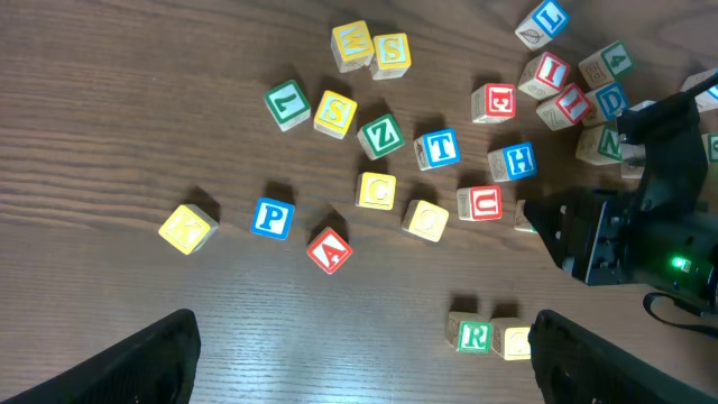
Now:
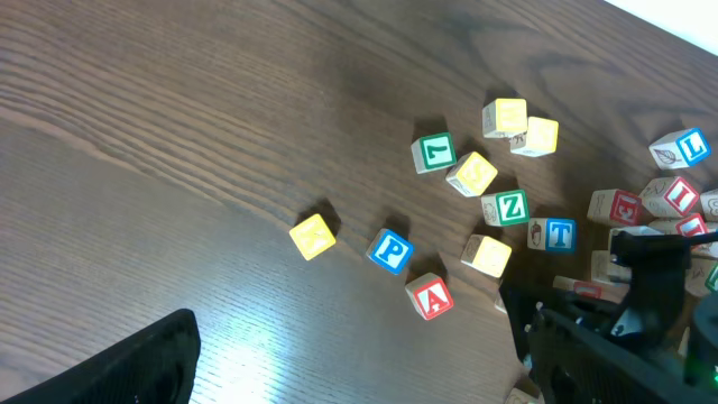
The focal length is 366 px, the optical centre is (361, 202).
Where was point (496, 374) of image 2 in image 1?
[426, 303]
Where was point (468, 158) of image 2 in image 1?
[322, 99]
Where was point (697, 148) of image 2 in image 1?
[555, 18]
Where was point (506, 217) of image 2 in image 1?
[380, 146]
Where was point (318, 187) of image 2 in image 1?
[183, 178]
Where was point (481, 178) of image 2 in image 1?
[341, 116]
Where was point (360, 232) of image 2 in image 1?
[243, 209]
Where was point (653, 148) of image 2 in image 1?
[518, 32]
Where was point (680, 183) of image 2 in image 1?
[548, 58]
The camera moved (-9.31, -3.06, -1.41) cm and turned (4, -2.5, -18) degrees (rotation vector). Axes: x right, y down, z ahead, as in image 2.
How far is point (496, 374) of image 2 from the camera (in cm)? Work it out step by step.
Same point in image 1: (426, 303)
Lens distortion: small
With the camera's turn undone = (426, 303) rotated by (-4, 2.5, 18) degrees = (404, 350)
Shift in x = 404 - 496 = -92 px
Pixels from centre = 404 - 361 = 43 px
Depth = (focal length * move right - pixels from centre * move ahead) / shift = (366 * (-9.31) - 43 * (-1.41)) / (-92) = (-3407.46 - (-60.63)) / (-92) = -3346.83 / (-92) = 36.4 cm
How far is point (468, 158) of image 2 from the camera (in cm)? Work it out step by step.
Same point in image 1: (322, 99)
Lens distortion: small
With the camera's turn undone = (322, 99) rotated by (-4, 2.5, 18) degrees = (367, 121)
Shift in x = 367 - 468 = -101 px
Pixels from centre = 367 - 361 = 6 px
Depth = (focal length * move right - pixels from centre * move ahead) / shift = (366 * (-9.31) - 6 * (-1.41)) / (-101) = (-3407.46 - (-8.46)) / (-101) = -3399 / (-101) = 33.7 cm
